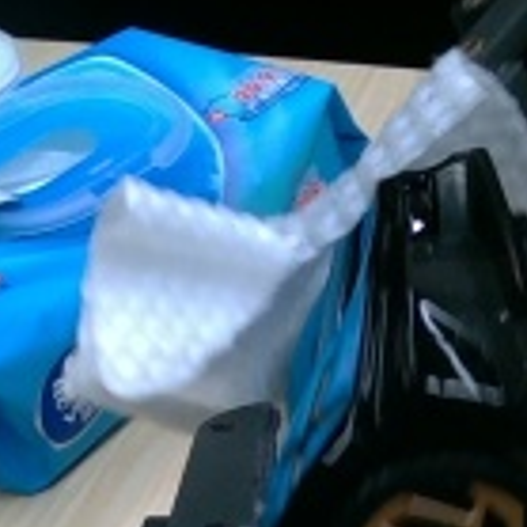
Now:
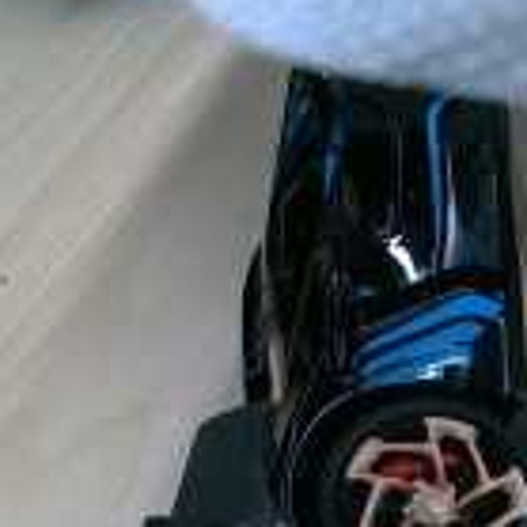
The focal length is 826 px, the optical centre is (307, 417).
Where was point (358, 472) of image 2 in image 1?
moved
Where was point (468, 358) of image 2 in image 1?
moved
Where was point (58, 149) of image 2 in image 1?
out of view
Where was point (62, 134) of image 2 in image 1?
out of view
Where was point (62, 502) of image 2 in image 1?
out of view
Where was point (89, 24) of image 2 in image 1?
out of view
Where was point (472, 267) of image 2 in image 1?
moved
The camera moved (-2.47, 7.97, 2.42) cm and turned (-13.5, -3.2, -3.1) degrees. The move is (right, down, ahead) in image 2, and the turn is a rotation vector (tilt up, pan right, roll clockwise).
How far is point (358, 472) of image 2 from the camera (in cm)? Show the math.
Same point in image 1: it moved, so can't triangulate
Depth by eye ≈ 8.2 cm
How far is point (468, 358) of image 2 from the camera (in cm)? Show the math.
Same point in image 1: it moved, so can't triangulate
Depth by eye ≈ 9.4 cm
